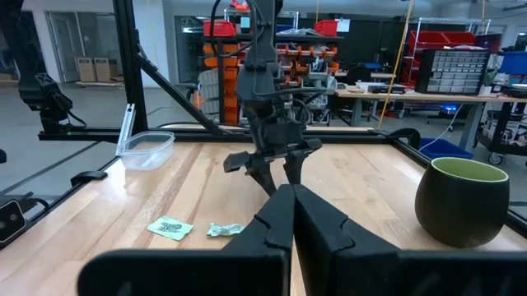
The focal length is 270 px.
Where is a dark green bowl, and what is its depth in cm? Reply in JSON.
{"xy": [462, 198], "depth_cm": 33.1}
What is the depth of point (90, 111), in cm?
326.9
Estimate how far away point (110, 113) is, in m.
3.216
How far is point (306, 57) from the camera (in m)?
2.149
